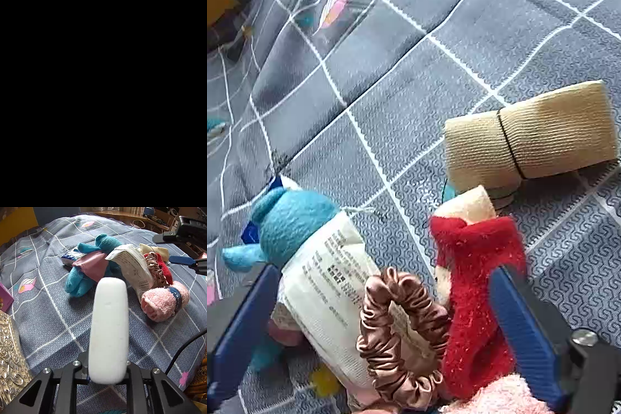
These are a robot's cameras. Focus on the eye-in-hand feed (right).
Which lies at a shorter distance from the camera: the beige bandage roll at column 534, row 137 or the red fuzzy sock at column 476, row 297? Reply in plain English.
Closer: the red fuzzy sock
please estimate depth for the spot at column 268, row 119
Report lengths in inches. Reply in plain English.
I'd say 15.1 in.
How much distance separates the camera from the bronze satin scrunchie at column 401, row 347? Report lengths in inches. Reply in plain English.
Somewhere near 6.2 in.
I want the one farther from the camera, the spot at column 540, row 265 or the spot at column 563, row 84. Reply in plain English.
The spot at column 563, row 84 lies farther out.
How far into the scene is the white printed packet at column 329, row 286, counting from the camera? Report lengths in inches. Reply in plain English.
Roughly 7.0 in from the viewpoint.
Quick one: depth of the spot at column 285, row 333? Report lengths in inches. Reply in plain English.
8.9 in.
